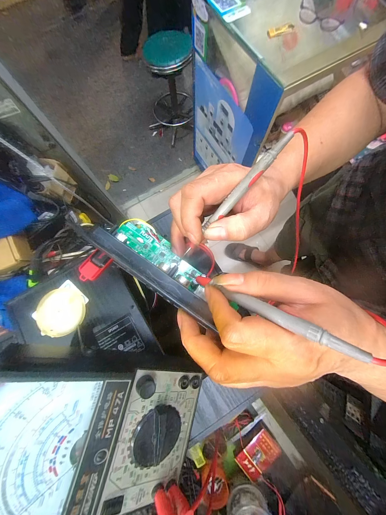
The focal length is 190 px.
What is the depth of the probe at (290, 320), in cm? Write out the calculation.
Opposite edges: (214, 285), (385, 364)
Actual span ≈ 13.8 cm
Apparent span = √((385 − 214)² + (364 − 285)²) = 188 px
Depth = focal length × actual span ÷ apparent span = 190 × 13.8 ÷ 188 = 13.9 cm
